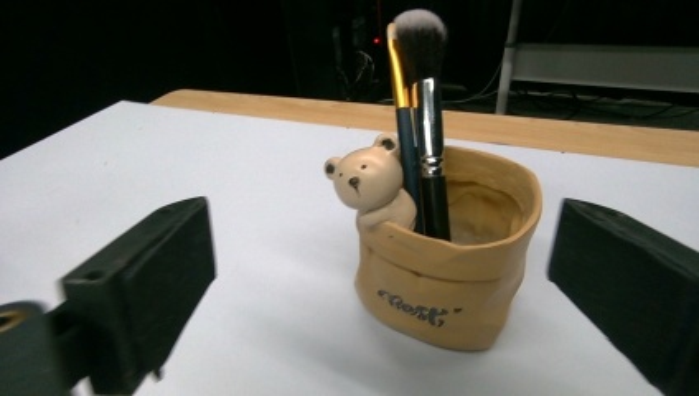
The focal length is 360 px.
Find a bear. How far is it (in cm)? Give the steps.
Location: (365, 174)
Edge pixels: (339, 197), (402, 179)
Span in pixels = √((402 − 339)² + (197 − 179)²) = 66 px
Physical span ≈ 2.6 cm
Distance from the camera = focal length × physical span / span in pixels = 360 × 2.6 / 66 = 14.2 cm
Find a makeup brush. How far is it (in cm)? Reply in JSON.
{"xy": [421, 28], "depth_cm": 16.7}
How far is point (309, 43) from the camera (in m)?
1.427
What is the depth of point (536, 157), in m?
0.295
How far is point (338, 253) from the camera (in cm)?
24.0
